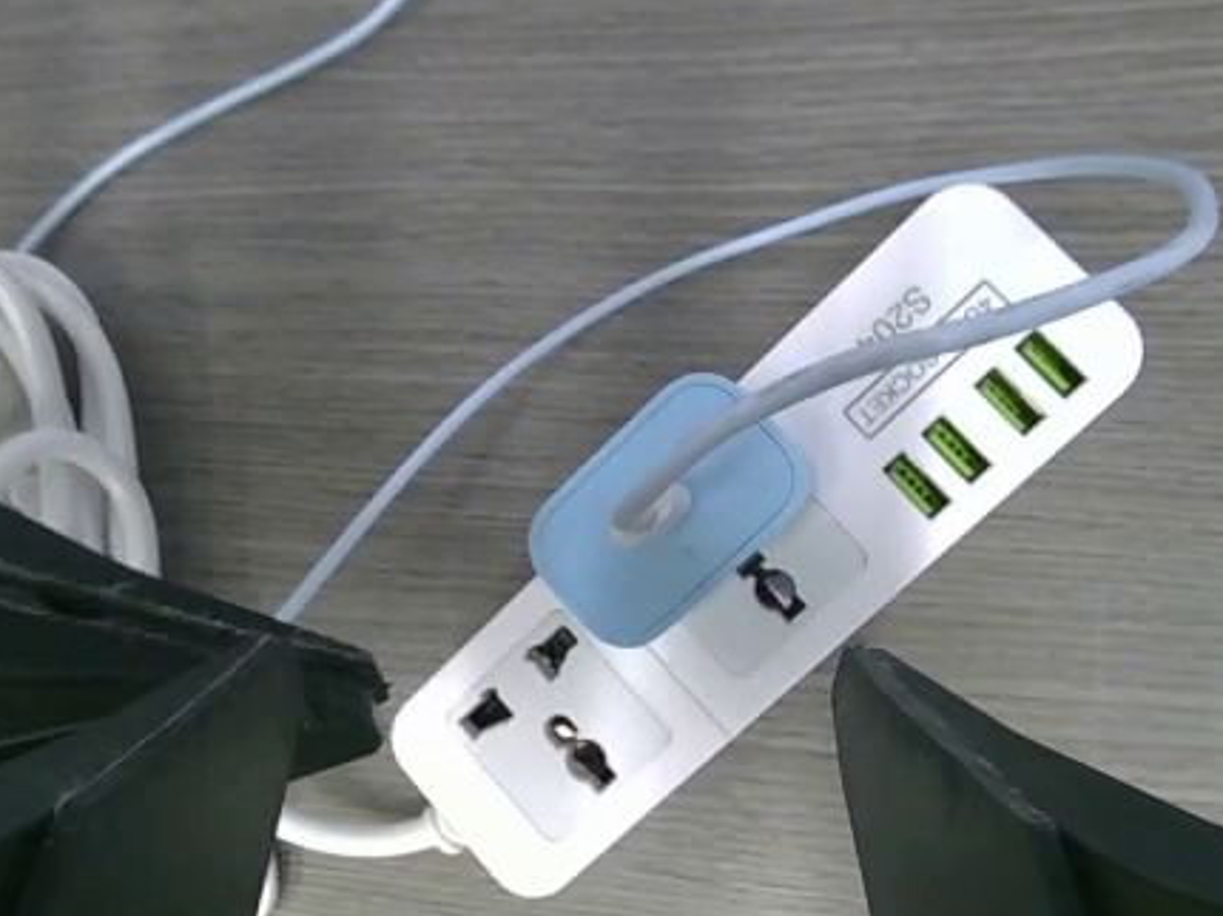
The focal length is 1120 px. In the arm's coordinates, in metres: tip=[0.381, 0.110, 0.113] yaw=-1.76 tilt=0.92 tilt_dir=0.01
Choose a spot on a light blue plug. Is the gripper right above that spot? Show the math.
Light blue plug: at (629, 590)
Where the gripper would land: (602, 653)
Gap right in the image ≈ 0.005 m
Gap up in the image ≈ 0.010 m
Image right, in the arm's axes = (cos(yaw), sin(yaw)) = (cos(-1.76), sin(-1.76)) = (-0.188, -0.982)
Image up, in the arm's axes = (-sin(yaw), cos(yaw)) = (0.982, -0.188)
Move = gap right * image right + gap up * image up = 0.005 * (-0.188, -0.982) + 0.010 * (0.982, -0.188) = (0.009, -0.007) m
New position = tip + move = (0.381, 0.110) + (0.009, -0.007) = (0.390, 0.103) m
Length of the move = sqrt(0.009^2 + (-0.007)^2) = 0.011 m
Lined up (within 0.02 m)? 0.011 < 0.02, so yes
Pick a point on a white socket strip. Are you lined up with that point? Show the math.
White socket strip: at (664, 706)
Where the gripper would land: (602, 653)
Gap right in the image ≈ 0.002 m
Gap up in the image ≈ -0.013 m
Image right, in the arm's axes = (cos(yaw), sin(yaw)) = (cos(-1.76), sin(-1.76)) = (-0.188, -0.982)
Image up, in the arm's axes = (-sin(yaw), cos(yaw)) = (0.982, -0.188)
Move = gap right * image right + gap up * image up = 0.002 * (-0.188, -0.982) + (-0.013) * (0.982, -0.188) = (-0.013, 0.000) m
New position = tip + move = (0.381, 0.110) + (-0.013, 0.000) = (0.368, 0.110) m
Length of the move = sqrt((-0.013)^2 + 0.000^2) = 0.013 m
Lined up (within 0.02 m)? 0.013 < 0.02, so yes
